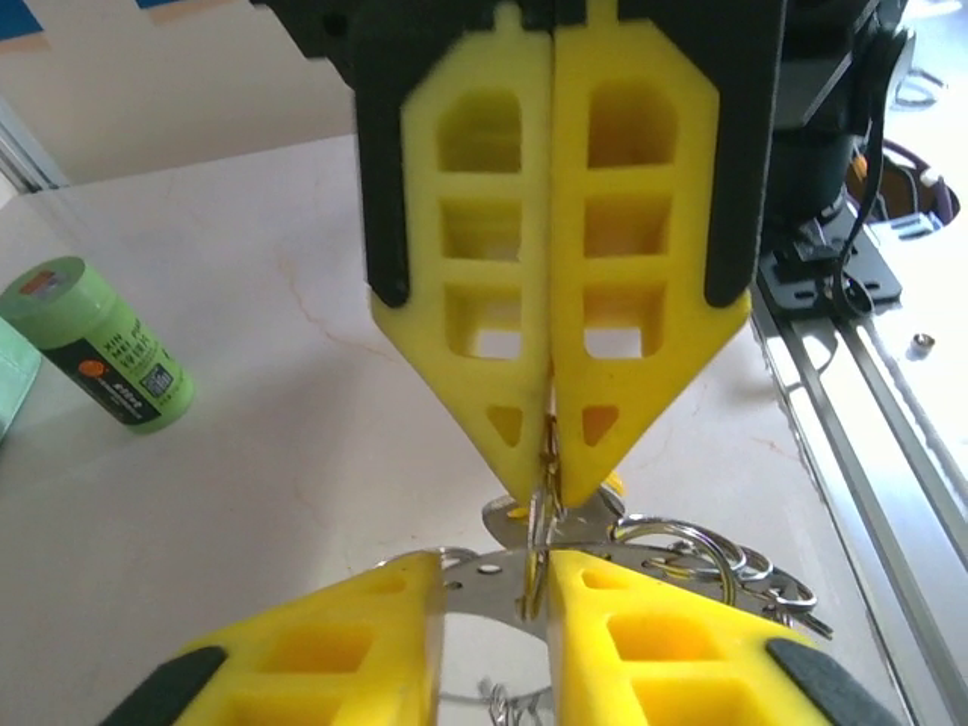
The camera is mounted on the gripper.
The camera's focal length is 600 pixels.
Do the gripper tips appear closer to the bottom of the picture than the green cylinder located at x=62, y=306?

yes

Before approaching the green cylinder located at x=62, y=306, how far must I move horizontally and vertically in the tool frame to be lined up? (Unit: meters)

0.223 m left, 0.035 m down

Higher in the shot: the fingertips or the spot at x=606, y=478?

the spot at x=606, y=478

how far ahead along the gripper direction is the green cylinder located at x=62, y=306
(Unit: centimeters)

21.8 cm

